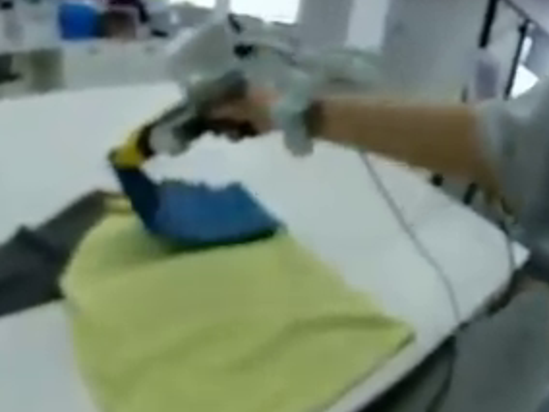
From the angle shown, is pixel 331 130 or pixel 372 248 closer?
pixel 331 130

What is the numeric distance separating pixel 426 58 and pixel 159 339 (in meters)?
5.09

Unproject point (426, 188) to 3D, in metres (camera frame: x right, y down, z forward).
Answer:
(0.384, -0.055, 0.987)

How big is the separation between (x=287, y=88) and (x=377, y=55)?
15.562 ft

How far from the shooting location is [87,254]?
0.46m

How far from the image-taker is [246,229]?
1.927 ft

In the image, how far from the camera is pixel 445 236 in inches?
30.16

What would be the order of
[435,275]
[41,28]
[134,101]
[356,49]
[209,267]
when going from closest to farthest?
[209,267], [435,275], [134,101], [41,28], [356,49]

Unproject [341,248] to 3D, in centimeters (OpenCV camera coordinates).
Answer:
(10.4, 6.2, 62.8)

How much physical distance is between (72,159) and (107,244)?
0.978 ft

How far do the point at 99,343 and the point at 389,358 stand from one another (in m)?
0.32

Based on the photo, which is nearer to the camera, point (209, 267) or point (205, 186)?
point (209, 267)

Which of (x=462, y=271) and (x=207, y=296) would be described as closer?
(x=207, y=296)

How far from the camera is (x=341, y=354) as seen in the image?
42.6 cm

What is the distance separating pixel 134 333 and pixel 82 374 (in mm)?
70

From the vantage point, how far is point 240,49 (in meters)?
0.41

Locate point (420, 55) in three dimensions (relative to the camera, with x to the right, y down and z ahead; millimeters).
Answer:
(1869, -1889, 4646)

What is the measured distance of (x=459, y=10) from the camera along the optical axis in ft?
13.60

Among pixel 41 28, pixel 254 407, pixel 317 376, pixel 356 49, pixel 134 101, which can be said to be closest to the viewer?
pixel 254 407

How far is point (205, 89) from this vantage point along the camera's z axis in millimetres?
394

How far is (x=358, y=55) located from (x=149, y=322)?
158.45 inches

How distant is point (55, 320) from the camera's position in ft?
1.20

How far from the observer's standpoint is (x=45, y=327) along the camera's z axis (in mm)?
352
